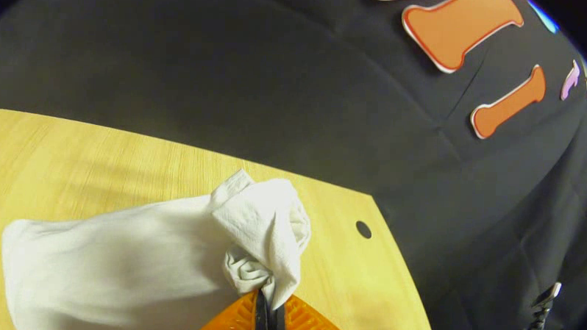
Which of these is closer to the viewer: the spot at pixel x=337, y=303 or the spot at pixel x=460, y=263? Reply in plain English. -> the spot at pixel x=337, y=303
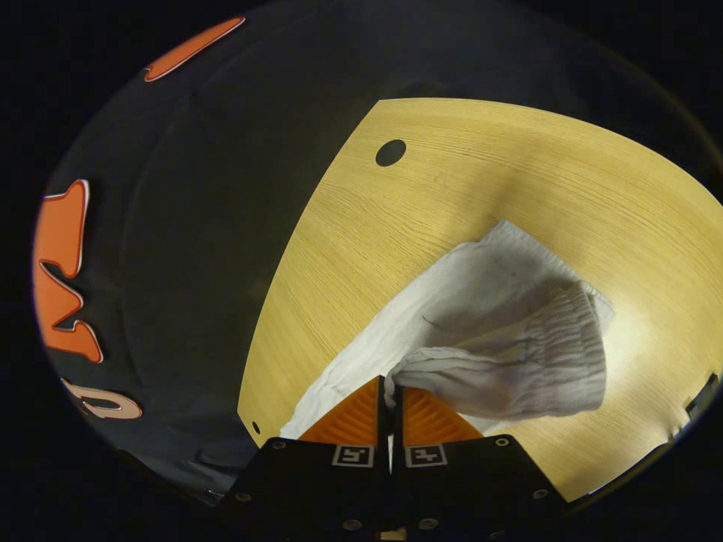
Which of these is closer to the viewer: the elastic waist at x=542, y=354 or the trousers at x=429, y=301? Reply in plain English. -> the elastic waist
